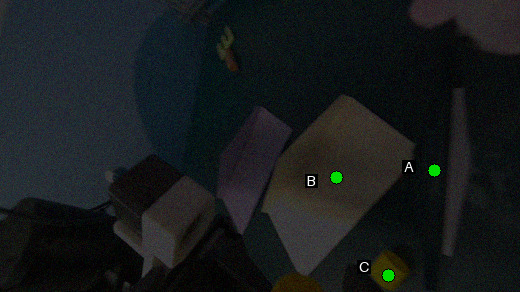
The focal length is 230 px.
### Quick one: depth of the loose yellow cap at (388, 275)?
The camera sees the loose yellow cap at (388, 275) at a depth of 9.0 inches.

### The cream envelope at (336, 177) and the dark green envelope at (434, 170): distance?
The distance of the cream envelope at (336, 177) from the dark green envelope at (434, 170) is about 4.2 inches.

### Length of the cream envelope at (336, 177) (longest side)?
Physically, the cream envelope at (336, 177) is about 8.7 inches in length.

